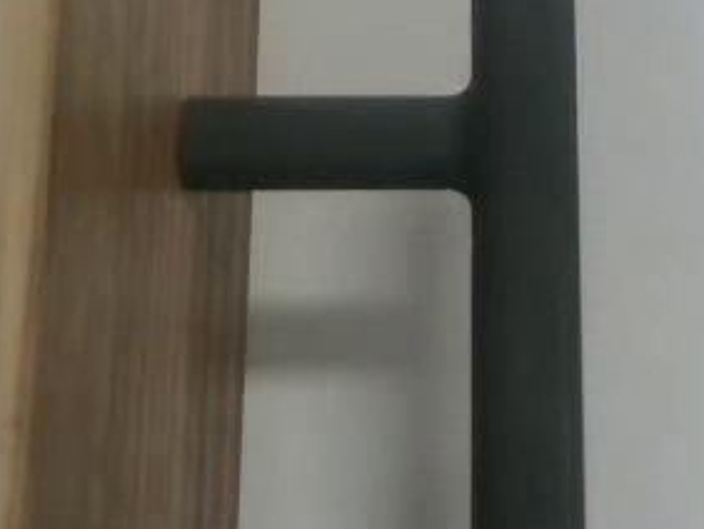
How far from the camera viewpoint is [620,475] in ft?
0.867

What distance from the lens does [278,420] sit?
27.5cm

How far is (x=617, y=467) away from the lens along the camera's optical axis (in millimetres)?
265

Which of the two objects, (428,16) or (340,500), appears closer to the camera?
(340,500)

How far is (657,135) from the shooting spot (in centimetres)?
28.6

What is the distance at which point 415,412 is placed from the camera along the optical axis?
27.2 centimetres

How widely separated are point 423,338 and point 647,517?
5.3cm

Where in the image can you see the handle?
(523, 383)

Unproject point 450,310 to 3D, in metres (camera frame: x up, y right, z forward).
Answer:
(-0.008, 0.018, 0.279)

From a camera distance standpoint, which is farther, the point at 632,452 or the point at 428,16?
the point at 428,16

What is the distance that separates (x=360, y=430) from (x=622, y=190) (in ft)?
0.220

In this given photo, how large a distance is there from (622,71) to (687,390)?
0.065 meters

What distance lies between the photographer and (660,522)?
26.0 centimetres

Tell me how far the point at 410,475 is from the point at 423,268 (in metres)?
0.039

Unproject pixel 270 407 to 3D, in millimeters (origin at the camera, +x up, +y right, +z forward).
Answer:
(-26, -15, 276)

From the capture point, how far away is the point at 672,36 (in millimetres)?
293

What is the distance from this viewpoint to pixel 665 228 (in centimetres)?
27.9
